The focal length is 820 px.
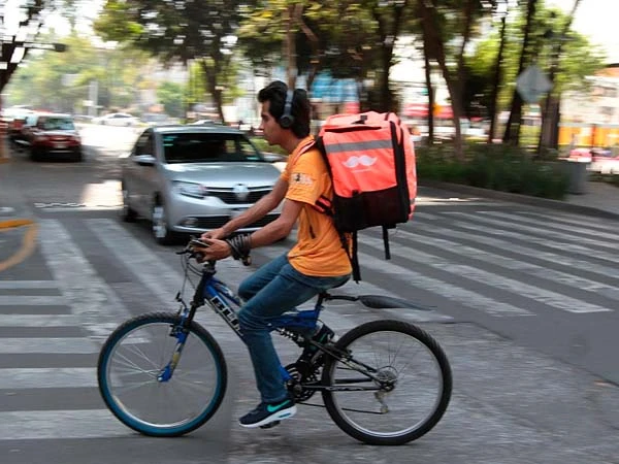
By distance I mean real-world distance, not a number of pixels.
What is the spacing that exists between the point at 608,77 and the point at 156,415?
39.0 meters

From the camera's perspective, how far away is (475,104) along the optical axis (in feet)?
104

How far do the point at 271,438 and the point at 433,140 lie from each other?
25891 mm

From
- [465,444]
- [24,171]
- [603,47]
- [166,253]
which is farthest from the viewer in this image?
[603,47]

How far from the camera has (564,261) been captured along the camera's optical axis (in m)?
10.9

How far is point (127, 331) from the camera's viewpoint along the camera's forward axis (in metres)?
4.35

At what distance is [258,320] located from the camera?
166 inches

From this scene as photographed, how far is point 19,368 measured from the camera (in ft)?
18.5

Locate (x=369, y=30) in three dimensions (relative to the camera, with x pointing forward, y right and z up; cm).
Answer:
(3103, 229, 765)

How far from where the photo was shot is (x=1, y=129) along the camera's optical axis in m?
38.3

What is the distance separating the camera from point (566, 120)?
42.0 m

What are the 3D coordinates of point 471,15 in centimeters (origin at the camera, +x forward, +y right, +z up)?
(2487, 493, 656)

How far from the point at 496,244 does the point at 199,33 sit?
27.5 m

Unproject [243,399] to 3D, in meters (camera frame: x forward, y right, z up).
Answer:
(5.14, -0.41, -1.05)

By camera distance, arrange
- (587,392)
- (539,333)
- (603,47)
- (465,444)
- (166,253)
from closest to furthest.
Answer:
(465,444) < (587,392) < (539,333) < (166,253) < (603,47)

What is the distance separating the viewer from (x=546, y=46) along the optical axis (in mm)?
26793

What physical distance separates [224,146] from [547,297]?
19.0 ft

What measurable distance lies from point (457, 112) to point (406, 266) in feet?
48.4

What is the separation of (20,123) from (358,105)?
1577cm

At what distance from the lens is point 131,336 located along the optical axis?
4372mm

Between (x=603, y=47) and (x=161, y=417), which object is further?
(x=603, y=47)

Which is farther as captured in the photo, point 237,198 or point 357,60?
point 357,60

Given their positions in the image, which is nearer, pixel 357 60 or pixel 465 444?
pixel 465 444
